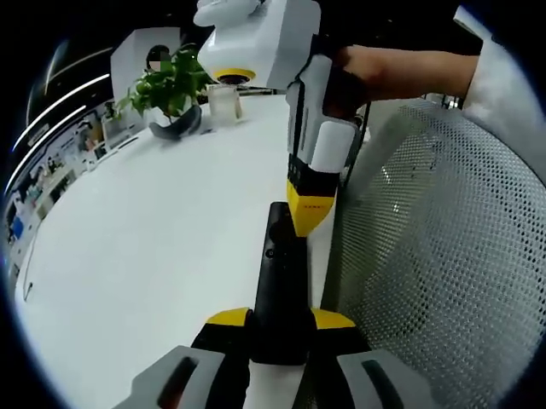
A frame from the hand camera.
Prompt: Which has the larger distance to the camera, the long black remote control located at column 280, row 273 or the potted plant located at column 171, row 85?
Response: the potted plant

Prompt: Which is the more distant of pixel column 262, row 272 and the white table located at column 153, row 239?
Response: the white table located at column 153, row 239

Prompt: is pixel column 227, row 115 more distant from the lens than pixel column 200, row 351
Response: yes

Prompt: Compute the depth of pixel column 246, row 129 in camera coordinates. Answer in cm. Round it.
Response: 45 centimetres

